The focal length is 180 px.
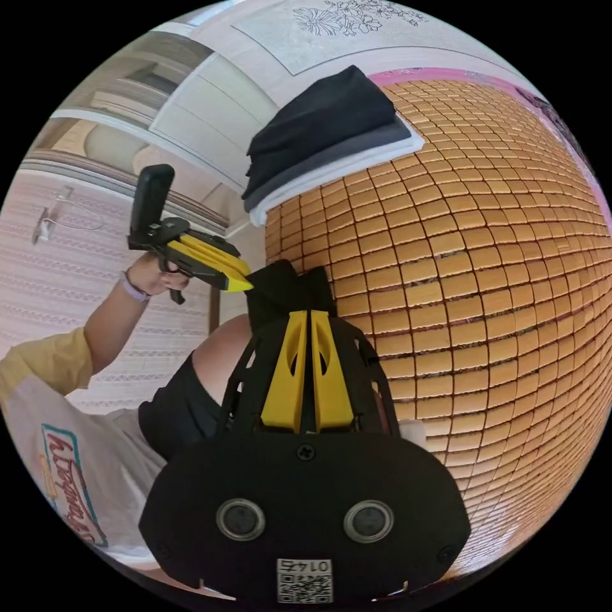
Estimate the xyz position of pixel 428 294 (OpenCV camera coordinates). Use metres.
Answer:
(0.151, -0.023, 0.193)

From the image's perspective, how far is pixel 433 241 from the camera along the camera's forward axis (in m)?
0.194

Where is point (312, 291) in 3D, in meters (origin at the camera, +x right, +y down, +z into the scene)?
(0.007, -0.033, 0.268)

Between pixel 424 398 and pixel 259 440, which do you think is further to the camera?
pixel 424 398

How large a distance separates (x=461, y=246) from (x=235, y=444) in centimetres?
28.9

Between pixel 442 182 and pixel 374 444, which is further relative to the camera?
pixel 442 182

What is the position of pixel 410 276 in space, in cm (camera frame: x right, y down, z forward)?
(13.3, -4.7, 20.7)

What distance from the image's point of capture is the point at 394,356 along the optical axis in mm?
206

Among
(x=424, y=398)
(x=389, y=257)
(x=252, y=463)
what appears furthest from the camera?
(x=389, y=257)

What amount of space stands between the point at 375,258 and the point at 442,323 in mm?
124

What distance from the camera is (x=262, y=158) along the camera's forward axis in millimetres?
332

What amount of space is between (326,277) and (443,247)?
0.172m

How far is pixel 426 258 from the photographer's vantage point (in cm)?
19.9

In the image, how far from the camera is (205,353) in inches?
11.65

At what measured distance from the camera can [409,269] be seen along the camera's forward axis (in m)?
0.209

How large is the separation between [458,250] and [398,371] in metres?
0.178

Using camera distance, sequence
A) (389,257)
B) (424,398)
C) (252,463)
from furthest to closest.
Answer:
(389,257), (424,398), (252,463)

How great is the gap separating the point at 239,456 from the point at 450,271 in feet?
0.863

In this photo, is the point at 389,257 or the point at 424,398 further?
the point at 389,257

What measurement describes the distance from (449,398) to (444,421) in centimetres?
3.2

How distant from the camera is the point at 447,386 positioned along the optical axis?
0.167 metres

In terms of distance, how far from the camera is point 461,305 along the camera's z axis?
0.171m

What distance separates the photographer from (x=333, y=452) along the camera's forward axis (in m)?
0.044
